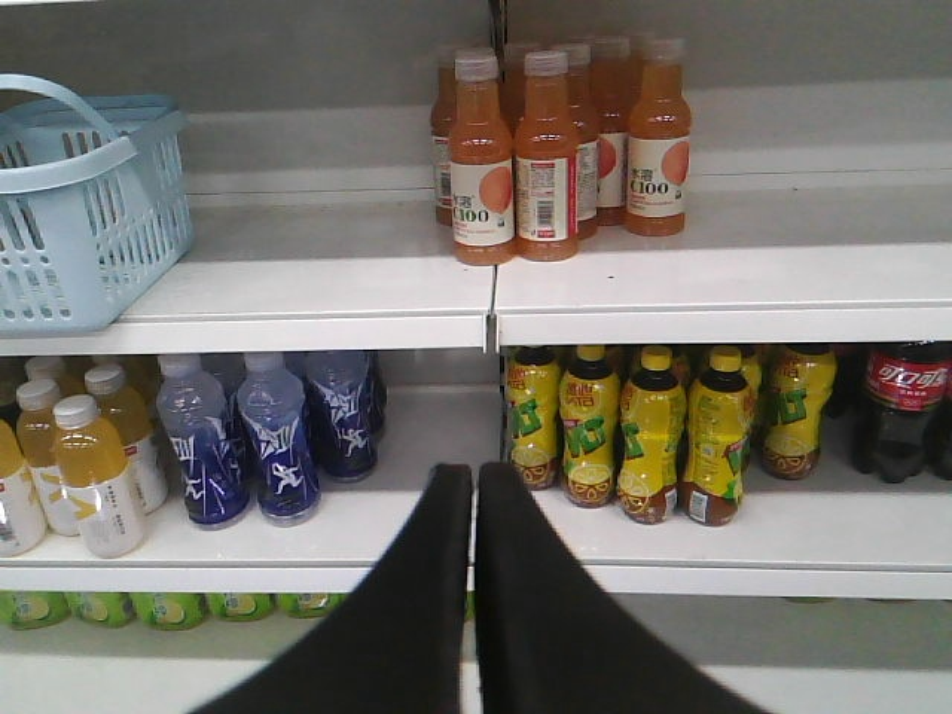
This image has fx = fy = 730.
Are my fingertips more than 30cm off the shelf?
No.
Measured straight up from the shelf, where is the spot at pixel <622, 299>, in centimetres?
0.0cm.
